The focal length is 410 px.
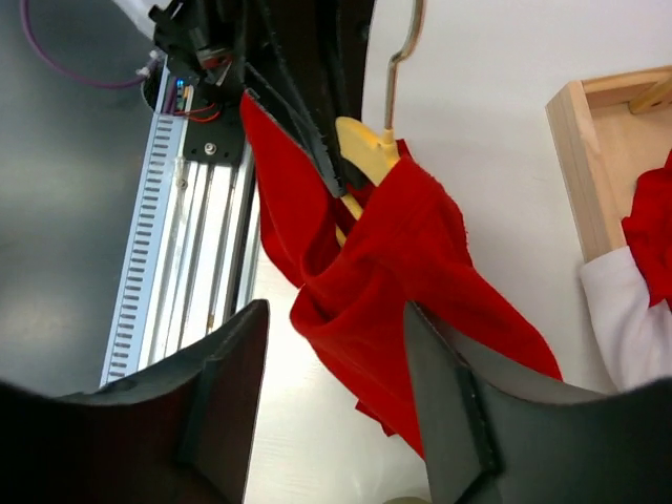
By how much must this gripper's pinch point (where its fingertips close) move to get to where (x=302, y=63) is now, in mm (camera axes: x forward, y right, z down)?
(17, -13, -98)

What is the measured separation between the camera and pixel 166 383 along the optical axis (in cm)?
7.5

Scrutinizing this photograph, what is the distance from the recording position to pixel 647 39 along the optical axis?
0.505 meters

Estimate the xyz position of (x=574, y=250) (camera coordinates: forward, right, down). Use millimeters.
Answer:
(471, 271, -7)

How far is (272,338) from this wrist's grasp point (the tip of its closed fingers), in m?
0.334

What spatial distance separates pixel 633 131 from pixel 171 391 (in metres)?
0.587

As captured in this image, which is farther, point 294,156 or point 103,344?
point 103,344

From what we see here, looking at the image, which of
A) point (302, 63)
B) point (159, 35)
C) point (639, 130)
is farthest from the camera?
point (639, 130)

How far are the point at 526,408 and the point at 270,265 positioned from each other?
43.7 cm

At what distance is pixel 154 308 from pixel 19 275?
171 millimetres

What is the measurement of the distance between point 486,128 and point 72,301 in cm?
53.3

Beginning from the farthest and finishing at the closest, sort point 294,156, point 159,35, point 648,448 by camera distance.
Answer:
point 159,35
point 294,156
point 648,448

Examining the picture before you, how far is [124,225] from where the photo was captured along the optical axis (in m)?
0.489

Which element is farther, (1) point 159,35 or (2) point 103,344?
(2) point 103,344

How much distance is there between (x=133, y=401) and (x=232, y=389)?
4.5 cm

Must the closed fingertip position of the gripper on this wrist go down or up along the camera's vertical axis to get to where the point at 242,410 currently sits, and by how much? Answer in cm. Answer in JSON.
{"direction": "down", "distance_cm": 2.2}

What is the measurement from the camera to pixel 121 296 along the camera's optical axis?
1.565 feet

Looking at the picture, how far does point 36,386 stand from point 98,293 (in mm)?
124

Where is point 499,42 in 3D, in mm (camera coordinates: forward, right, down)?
(510, 199, -268)

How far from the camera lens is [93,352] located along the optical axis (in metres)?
0.469

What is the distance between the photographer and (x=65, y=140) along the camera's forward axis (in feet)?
1.662

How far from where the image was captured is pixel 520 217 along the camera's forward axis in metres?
0.478

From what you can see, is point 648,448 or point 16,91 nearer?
point 648,448

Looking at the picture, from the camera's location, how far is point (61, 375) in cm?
46.6

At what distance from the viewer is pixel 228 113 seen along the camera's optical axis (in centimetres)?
49.5

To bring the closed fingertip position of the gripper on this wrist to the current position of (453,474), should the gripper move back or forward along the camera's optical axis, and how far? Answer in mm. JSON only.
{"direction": "back", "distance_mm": 59}

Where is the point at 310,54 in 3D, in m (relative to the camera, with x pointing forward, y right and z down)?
(0.165, -0.012, -0.082)
